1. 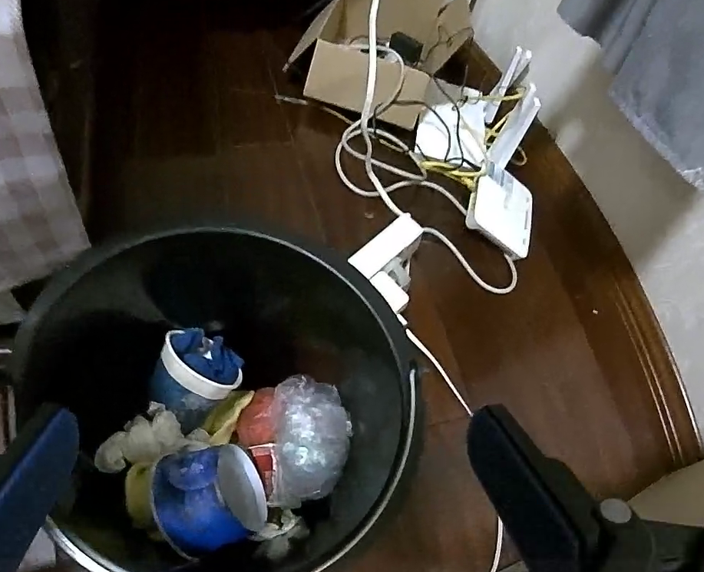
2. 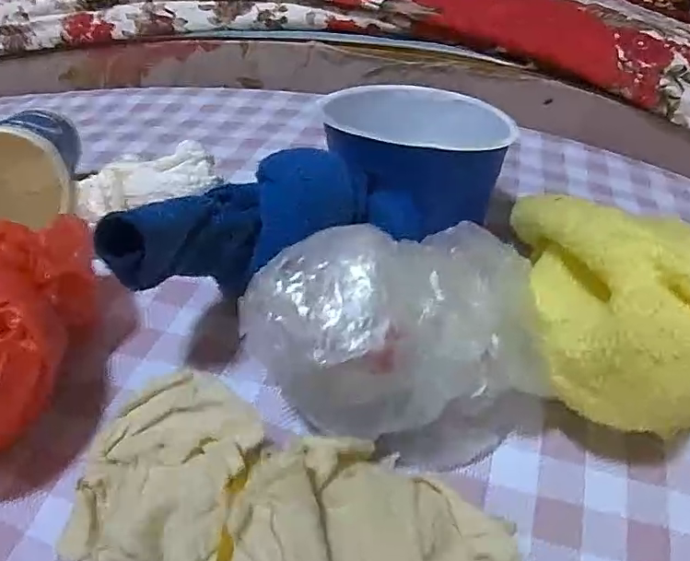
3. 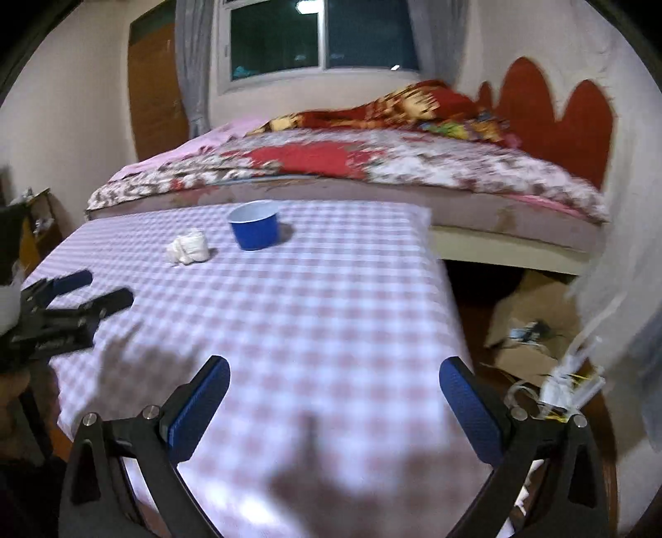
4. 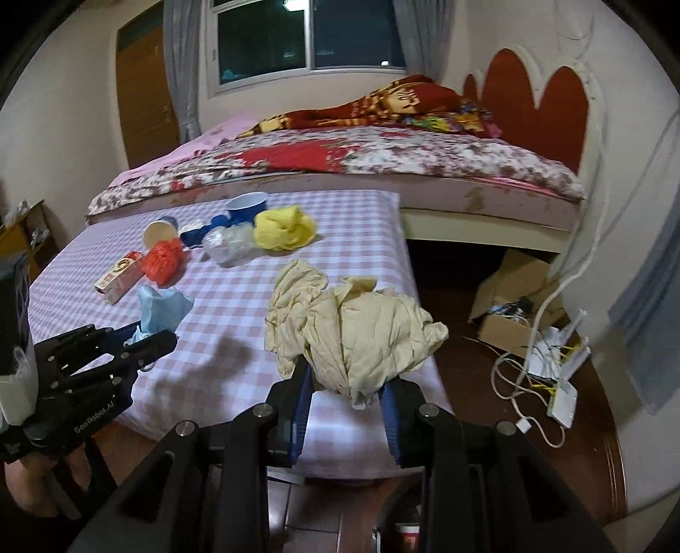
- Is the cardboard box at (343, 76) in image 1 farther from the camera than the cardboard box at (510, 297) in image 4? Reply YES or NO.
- NO
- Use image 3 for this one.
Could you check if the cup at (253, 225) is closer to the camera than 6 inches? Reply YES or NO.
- NO
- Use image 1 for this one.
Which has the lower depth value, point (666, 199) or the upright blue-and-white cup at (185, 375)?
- the upright blue-and-white cup at (185, 375)
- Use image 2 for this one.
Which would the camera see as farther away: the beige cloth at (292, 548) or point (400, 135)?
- point (400, 135)
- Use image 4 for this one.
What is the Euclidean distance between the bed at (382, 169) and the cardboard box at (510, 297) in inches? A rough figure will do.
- 26 inches
